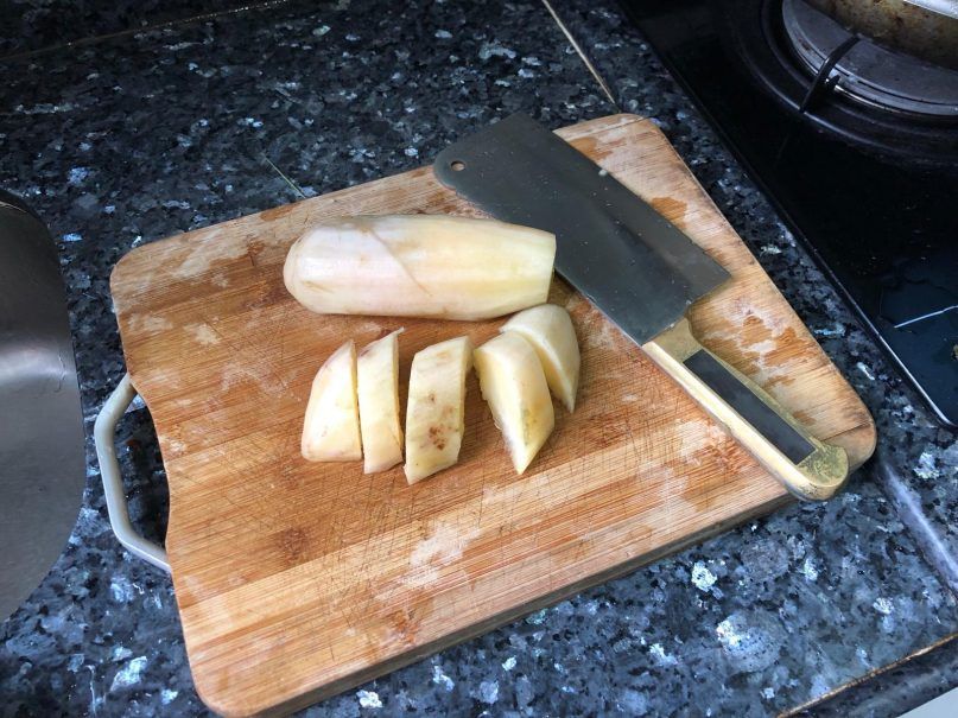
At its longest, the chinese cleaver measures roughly 283 millimeters.
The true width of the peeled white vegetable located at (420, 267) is 54 millimeters.
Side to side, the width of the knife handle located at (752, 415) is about 27 millimeters.
